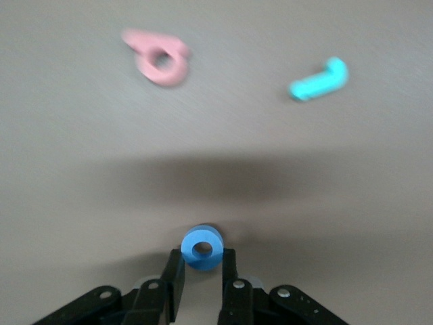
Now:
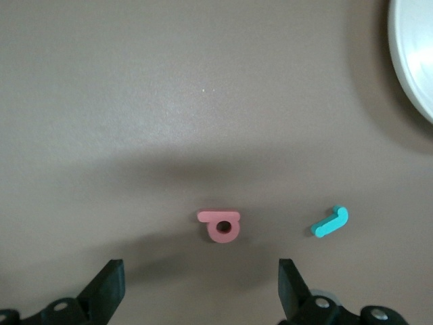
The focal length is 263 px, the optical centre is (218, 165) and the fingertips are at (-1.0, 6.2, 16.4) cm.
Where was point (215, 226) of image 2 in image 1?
[146, 53]
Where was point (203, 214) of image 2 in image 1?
[129, 33]
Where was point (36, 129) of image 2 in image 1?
out of view
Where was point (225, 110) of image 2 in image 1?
out of view
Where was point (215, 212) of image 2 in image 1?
[145, 32]
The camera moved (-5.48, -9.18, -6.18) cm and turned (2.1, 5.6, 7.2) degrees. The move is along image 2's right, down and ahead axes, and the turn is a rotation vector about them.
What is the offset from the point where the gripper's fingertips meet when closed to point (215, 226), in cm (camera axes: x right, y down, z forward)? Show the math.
In image 1: (146, 53)
Lens distortion: small
Without the rotation = (146, 53) rotated by (-2.1, -5.6, -7.2) degrees = (105, 72)
Parallax in y = 72 − 226 = -154 px
Pixels from centre = 72 − 165 = -93 px
Depth = (focal length × move down − pixels from centre × move ahead) ÷ parallax = (263 × (-9.18) − (-93) × (-6.18)) ÷ (-154) = (-2414.34 − 574.74) ÷ (-154) = -2989.08 ÷ (-154) = 19.4 cm
Right of the camera = (x − centre x) × depth ÷ focal length = (215 − 218) × 19.4 ÷ 263 = -0.2 cm
Down from the camera = (y − centre y) × depth ÷ focal length = (226 − 165) × 19.4 ÷ 263 = 4.5 cm
Offset = (right, down, depth) − fingertips = (-0.2, 4.5, 19.4) − (-1.0, 6.2, 16.4) = (0.8, -1.7, 3.0) cm
Would closing now pinch that exact spot? no
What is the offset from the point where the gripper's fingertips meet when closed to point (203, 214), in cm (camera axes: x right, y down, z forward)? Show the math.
In image 1: (129, 33)
Lens distortion: small
Without the rotation = (129, 33) rotated by (-2.1, -5.6, -7.2) degrees = (85, 54)
Parallax in y = 54 − 214 = -160 px
Pixels from centre = 54 − 165 = -111 px
Depth = (focal length × move down − pixels from centre × move ahead) ÷ parallax = (263 × (-9.18) − (-111) × (-6.18)) ÷ (-160) = (-2414.34 − 685.98) ÷ (-160) = -3100.32 ÷ (-160) = 19.4 cm
Right of the camera = (x − centre x) × depth ÷ focal length = (203 − 218) × 19.4 ÷ 263 = -1.1 cm
Down from the camera = (y − centre y) × depth ÷ focal length = (214 − 165) × 19.4 ÷ 263 = 3.6 cm
Offset = (right, down, depth) − fingertips = (-1.1, 3.6, 19.4) − (-1.0, 6.2, 16.4) = (-0.1, -2.6, 3.0) cm
Would closing now pinch that exact spot? no
